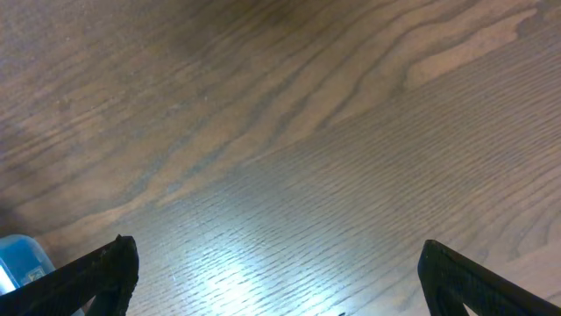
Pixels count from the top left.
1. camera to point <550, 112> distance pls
~24 cm
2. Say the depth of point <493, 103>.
~24 cm
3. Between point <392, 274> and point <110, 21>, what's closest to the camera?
Point <110, 21>
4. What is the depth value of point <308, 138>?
~23 cm
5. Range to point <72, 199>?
~23 cm
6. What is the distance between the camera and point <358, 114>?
~23 cm
